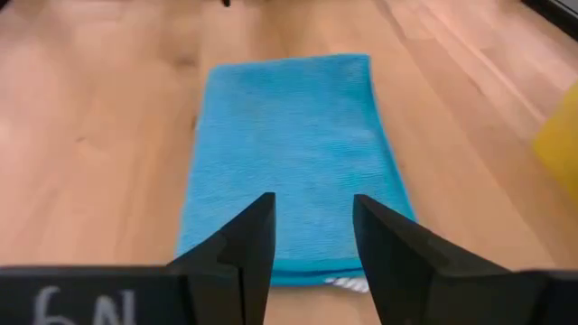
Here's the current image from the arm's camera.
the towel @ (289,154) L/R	left
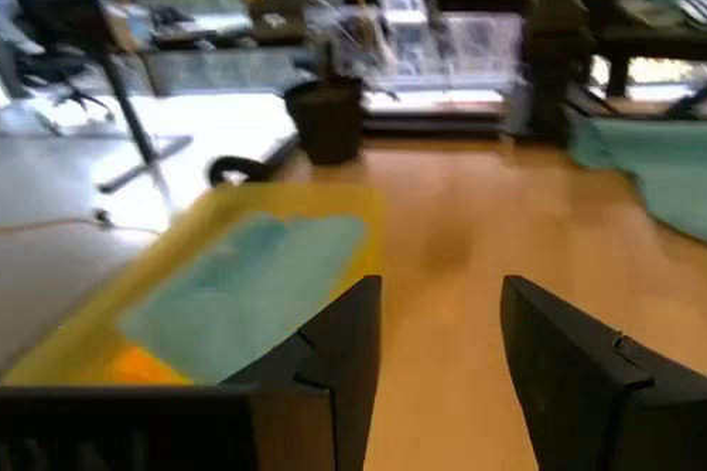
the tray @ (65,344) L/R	left
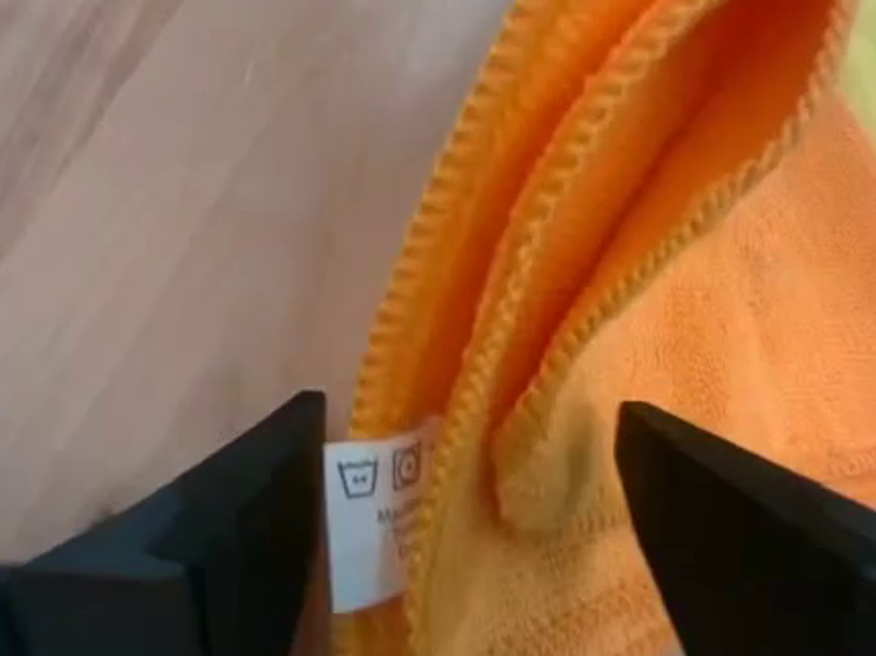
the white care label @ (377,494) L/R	left
